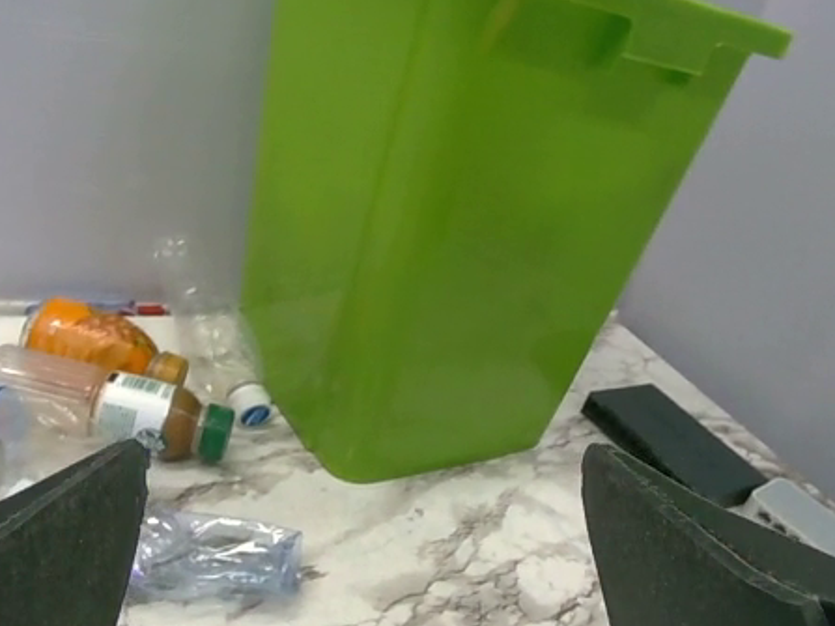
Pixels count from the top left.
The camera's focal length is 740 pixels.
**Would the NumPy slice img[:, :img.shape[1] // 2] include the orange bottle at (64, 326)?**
yes

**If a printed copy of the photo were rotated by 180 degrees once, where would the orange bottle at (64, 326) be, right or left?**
right

